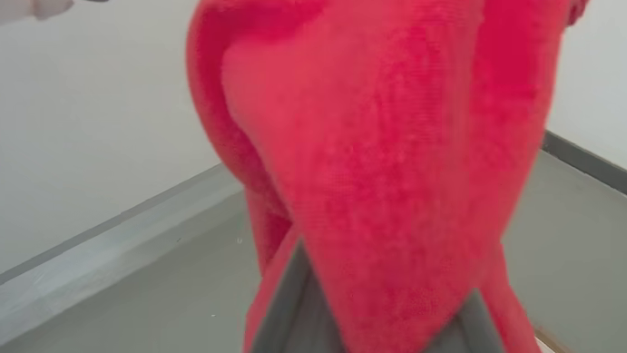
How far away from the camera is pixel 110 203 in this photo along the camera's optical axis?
0.759 meters

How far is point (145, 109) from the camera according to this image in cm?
70.7

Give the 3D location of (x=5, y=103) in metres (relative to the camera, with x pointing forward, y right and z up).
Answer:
(0.634, -0.415, 0.099)

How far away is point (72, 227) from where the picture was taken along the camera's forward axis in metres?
0.752

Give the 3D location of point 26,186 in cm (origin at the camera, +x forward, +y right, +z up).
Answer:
(69.6, -42.2, -1.4)

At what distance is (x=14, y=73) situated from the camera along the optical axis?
619 millimetres

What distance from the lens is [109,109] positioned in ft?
2.264

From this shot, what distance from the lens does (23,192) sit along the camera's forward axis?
69.8 cm

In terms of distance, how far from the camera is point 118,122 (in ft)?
2.302

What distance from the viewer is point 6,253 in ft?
2.400

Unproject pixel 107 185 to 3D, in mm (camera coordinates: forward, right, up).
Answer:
(743, -325, -14)

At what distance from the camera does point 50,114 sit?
0.662 meters
